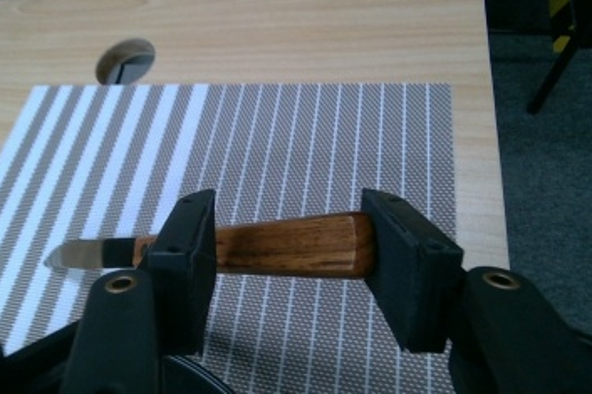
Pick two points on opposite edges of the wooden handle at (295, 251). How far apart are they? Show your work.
Real span: about 1.4 cm
Opposite edges: (295, 220), (295, 275)
Apparent span = 275 - 220 = 55 px
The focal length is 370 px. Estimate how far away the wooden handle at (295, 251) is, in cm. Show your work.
Depth = focal length * real span / apparent span = 370 * 1.4 / 55 = 9.4 cm
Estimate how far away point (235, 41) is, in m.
0.265
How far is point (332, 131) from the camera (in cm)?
21.6
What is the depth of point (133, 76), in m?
0.288
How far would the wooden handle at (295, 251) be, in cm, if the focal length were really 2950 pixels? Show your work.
Depth = focal length * real span / apparent span = 2950 * 1.4 / 55 = 75.1 cm
